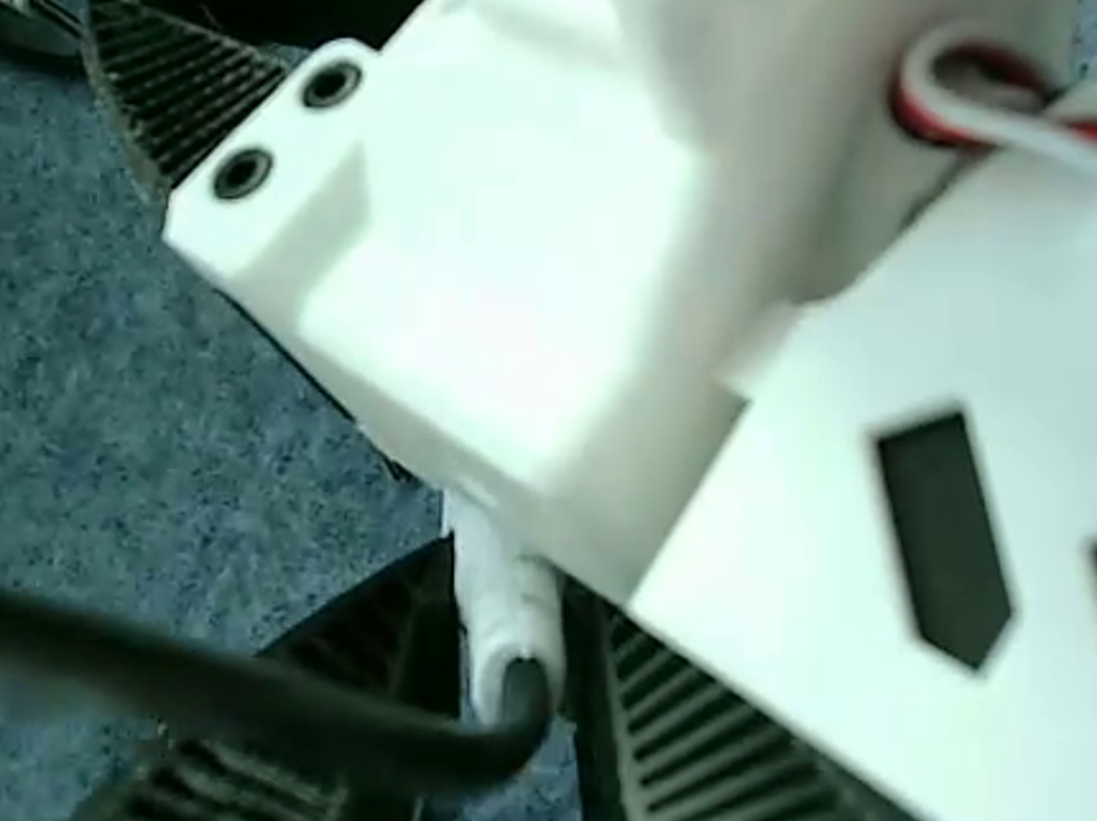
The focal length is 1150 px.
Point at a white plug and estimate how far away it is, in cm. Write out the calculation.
Location: (498, 618)
Endpoints: (458, 607), (559, 593)
Size in pixels = √((559 − 458)² + (607 − 593)²) = 102 px
Real size ≈ 1.1 cm
Distance from the camera = focal length × real size ÷ size in pixels = 1150 × 1.1 ÷ 102 = 12.4 cm
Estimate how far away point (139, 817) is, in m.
0.09
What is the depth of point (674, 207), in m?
0.10
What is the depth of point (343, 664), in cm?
11.3
